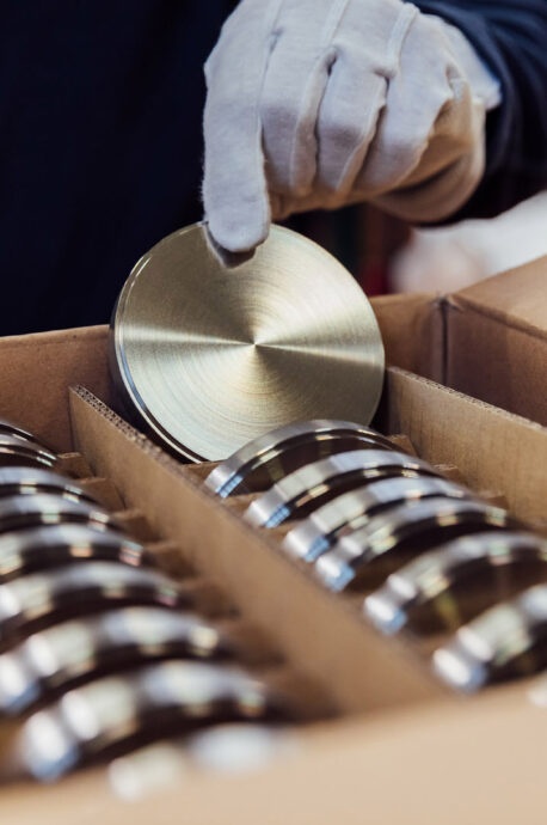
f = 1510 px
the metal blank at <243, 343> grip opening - 0.102 metres
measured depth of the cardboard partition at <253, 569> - 0.418 metres
